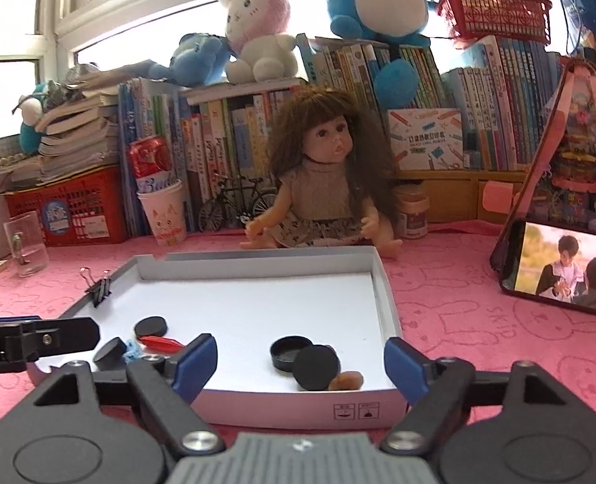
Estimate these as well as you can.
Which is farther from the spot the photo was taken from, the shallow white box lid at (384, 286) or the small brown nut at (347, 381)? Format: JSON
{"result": "shallow white box lid"}
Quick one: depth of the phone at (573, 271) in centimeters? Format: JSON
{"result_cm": 27}
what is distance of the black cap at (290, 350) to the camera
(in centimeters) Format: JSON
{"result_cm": 26}
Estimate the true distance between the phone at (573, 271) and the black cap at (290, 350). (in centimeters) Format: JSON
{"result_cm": 29}
